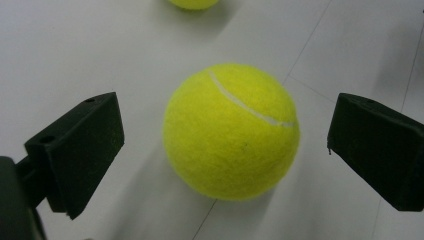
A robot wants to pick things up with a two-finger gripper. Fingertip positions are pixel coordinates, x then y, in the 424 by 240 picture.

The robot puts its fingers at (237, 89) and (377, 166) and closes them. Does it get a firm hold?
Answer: No

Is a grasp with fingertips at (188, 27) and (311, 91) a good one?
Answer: No

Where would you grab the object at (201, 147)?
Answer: [[154, 97], [300, 186]]

